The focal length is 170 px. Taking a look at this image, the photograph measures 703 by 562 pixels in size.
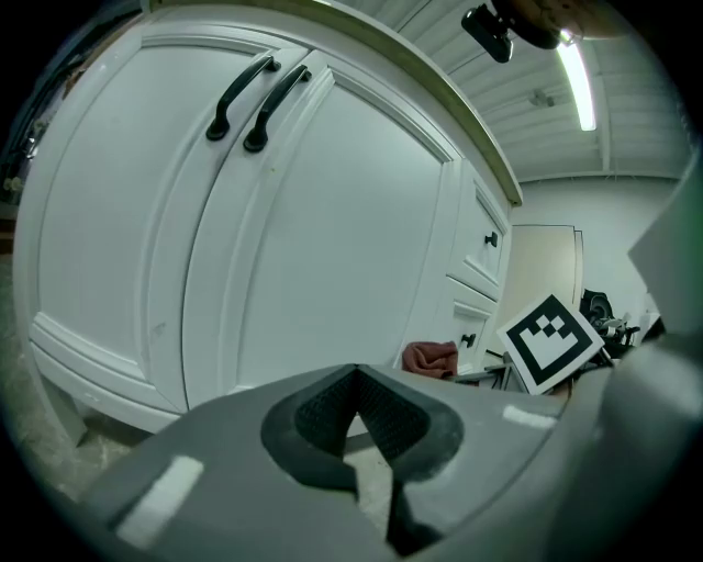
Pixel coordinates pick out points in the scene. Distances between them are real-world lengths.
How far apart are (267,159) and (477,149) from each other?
432mm

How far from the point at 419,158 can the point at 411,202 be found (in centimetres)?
7.3

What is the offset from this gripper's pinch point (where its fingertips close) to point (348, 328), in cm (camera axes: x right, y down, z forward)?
(-1.2, -0.4, 5.9)

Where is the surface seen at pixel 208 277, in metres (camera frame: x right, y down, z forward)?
(-0.112, -0.004, 0.104)

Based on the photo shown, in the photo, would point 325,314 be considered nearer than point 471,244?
Yes

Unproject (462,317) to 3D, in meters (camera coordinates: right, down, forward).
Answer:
(0.210, 0.069, 0.279)

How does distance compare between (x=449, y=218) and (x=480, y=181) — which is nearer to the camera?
(x=449, y=218)

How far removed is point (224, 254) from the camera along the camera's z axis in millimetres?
108

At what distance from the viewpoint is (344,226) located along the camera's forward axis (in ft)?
0.50

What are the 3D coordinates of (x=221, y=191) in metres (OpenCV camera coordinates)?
(-0.102, -0.070, 0.099)

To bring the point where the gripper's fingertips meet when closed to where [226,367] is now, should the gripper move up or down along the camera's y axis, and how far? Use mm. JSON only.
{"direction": "down", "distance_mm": 22}

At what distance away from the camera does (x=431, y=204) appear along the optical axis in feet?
0.67

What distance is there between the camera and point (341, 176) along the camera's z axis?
14.4 cm

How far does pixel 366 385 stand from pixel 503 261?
502 millimetres

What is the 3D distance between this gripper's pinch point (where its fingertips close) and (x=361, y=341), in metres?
0.07

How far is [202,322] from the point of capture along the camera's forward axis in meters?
0.10

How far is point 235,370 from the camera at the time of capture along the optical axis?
0.12 m

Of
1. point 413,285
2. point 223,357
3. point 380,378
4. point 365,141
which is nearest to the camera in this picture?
point 380,378

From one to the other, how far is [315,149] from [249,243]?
0.10m

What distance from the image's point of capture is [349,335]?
0.17 metres

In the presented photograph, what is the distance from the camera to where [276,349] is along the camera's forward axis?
136 mm

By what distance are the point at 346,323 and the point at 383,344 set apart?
6.3cm

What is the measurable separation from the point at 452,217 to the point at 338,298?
21.3 cm

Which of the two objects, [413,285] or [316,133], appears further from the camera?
[413,285]

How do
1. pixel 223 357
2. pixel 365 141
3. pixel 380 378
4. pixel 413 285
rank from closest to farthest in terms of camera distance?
pixel 380 378 < pixel 223 357 < pixel 365 141 < pixel 413 285

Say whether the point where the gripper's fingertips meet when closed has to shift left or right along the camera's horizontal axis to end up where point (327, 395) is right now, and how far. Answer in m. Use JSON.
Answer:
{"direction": "left", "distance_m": 0.021}

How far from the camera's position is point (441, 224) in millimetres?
214
